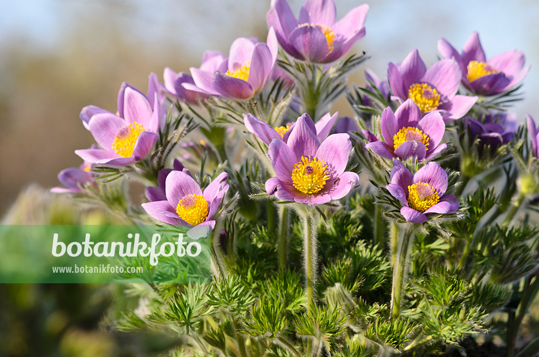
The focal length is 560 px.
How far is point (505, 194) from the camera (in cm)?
48.6
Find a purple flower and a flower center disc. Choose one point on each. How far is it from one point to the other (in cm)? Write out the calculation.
Purple flower: pixel (311, 166), depth ≈ 36.0 cm
Flower center disc: pixel (310, 175), depth ≈ 35.6 cm
Gap in the image plane ≈ 0.6 cm
Depth gap = 36.0 - 35.6 = 0.4 cm
Distance = sqrt(gap in the image plane^2 + depth gap^2) = sqrt(0.6^2 + 0.4^2) = 0.7 cm
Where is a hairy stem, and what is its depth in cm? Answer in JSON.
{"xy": [400, 270], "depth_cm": 38.1}
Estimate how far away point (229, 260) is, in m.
0.41
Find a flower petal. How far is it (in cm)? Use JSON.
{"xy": [335, 154], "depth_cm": 35.9}
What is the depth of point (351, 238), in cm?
45.6
